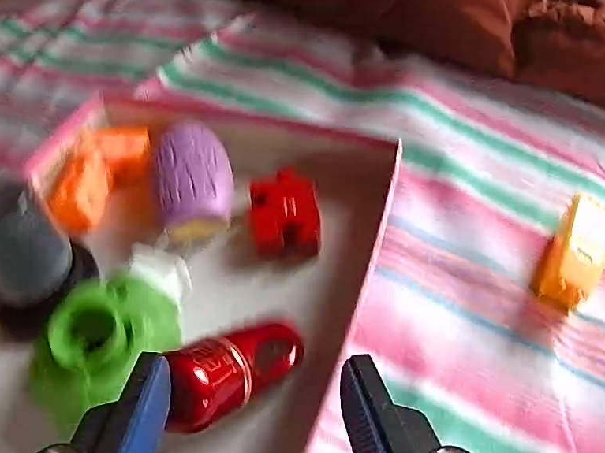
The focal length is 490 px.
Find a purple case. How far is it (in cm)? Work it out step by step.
Pixel: (192, 182)
Edge pixels: (151, 180), (231, 168)
Apparent span = √((231 - 151)² + (180 - 168)²) = 81 px
Actual span ≈ 3.9 cm
Depth = focal length · actual span / apparent span = 490 · 3.9 / 81 = 23.6 cm
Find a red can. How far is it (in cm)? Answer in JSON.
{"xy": [233, 376], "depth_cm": 15.2}
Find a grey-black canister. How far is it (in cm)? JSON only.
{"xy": [23, 250], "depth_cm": 18.0}
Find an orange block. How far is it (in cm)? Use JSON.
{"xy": [576, 257], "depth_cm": 18.2}
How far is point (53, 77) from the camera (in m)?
0.37
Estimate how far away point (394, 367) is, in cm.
18.6
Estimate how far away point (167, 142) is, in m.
0.24
